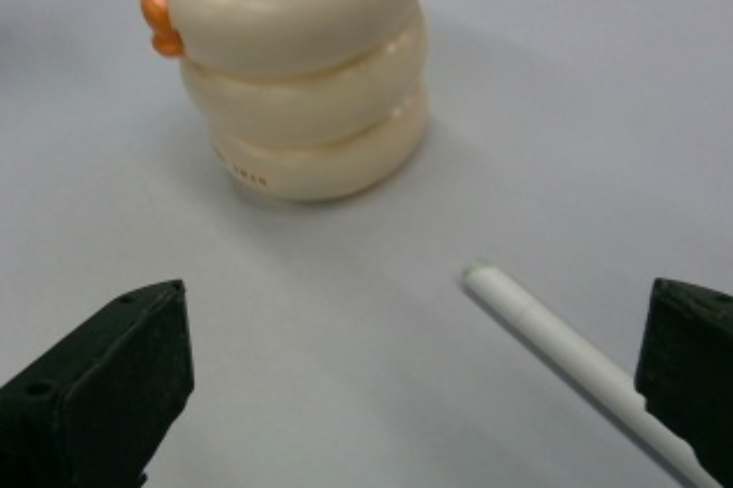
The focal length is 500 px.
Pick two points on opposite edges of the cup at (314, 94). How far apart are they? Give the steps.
Physical size ≈ 9.7 cm
Endpoints: (190, 94), (424, 94)
Apparent size = 424 - 190 = 234 px
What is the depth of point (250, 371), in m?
0.187
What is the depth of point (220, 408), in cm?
18.0
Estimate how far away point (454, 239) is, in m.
0.211
